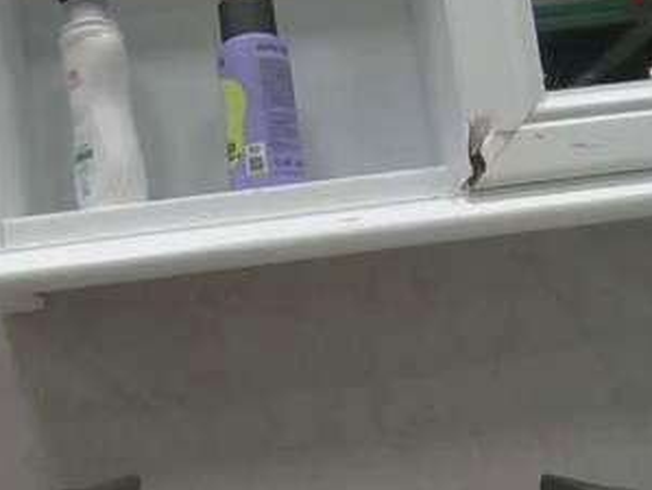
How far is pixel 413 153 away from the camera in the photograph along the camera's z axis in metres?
0.59

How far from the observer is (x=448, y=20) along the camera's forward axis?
0.49 metres

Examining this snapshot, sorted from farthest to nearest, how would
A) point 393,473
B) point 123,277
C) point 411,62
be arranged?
point 411,62
point 393,473
point 123,277

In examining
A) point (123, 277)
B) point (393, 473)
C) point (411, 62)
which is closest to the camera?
point (123, 277)

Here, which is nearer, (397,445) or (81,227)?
(81,227)

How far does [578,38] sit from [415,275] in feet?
0.59

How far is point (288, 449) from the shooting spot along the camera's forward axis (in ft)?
1.83

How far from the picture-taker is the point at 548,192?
0.48 meters

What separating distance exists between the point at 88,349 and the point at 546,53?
34.6cm

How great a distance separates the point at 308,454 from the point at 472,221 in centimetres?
19.6

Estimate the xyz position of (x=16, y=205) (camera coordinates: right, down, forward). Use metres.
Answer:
(-0.183, -0.023, 0.502)

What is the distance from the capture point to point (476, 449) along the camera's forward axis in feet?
1.85

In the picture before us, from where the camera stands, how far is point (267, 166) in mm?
492

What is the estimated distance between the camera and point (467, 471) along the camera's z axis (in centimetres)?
56.1

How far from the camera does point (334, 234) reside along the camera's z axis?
18.27 inches

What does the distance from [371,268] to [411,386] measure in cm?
8.3

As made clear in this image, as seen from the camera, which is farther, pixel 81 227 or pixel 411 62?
pixel 411 62

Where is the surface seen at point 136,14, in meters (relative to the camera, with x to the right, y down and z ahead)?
(-0.131, -0.158, 0.593)

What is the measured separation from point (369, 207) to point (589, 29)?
0.19m

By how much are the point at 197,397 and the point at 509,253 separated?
9.05 inches

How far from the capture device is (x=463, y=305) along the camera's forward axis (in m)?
0.58

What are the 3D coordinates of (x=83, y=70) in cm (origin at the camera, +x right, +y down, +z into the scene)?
(-14.5, -10.4, 51.3)

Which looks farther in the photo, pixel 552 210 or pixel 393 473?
pixel 393 473
